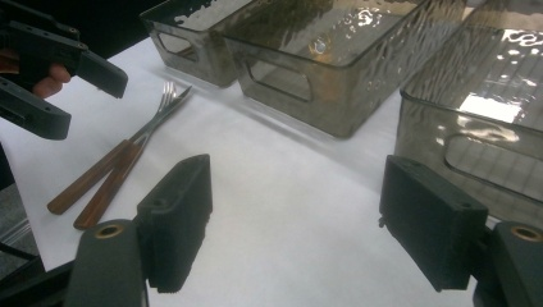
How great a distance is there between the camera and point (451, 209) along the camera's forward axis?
68mm

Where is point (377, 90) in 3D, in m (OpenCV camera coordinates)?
(0.097, -0.058, 0.254)

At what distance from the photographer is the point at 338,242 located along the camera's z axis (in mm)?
195

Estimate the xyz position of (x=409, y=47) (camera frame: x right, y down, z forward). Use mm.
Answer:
(132, -101, 265)

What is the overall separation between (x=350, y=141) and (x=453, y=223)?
19.3 cm

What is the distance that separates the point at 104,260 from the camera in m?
0.06

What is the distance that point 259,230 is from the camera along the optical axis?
21.3 centimetres

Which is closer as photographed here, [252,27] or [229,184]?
[229,184]

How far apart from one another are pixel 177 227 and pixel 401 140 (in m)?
0.17

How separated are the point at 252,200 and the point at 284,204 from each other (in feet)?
0.09

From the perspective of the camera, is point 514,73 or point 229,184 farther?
point 514,73

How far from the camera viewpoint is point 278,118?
0.978ft

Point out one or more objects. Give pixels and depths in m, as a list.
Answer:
- fork (156,118): 0.335 m
- knife (105,188): 0.263 m

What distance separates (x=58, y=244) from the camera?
242 mm

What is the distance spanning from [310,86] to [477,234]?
0.612 feet

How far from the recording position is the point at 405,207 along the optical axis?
8.6cm

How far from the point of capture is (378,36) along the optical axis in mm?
368

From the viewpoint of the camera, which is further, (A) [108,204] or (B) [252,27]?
(B) [252,27]
